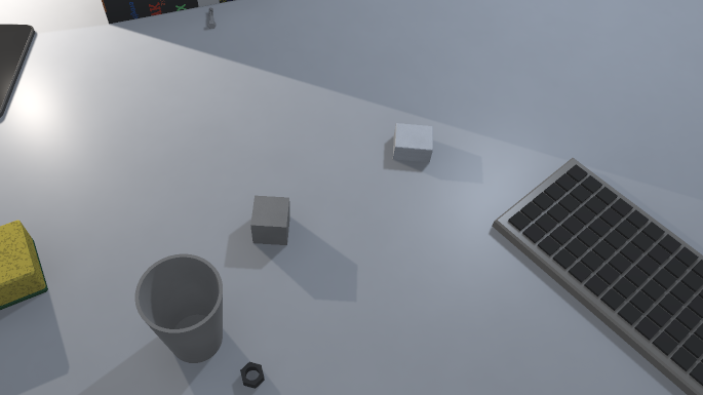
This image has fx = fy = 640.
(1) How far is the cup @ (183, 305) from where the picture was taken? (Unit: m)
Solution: 0.573 m
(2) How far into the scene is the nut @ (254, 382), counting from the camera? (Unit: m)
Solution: 0.553 m
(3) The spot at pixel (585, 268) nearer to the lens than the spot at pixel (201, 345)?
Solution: Nope
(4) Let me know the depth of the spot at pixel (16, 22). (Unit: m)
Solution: 0.807 m
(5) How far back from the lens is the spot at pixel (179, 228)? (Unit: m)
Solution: 0.648 m
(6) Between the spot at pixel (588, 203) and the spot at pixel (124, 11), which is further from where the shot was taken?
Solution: The spot at pixel (124, 11)
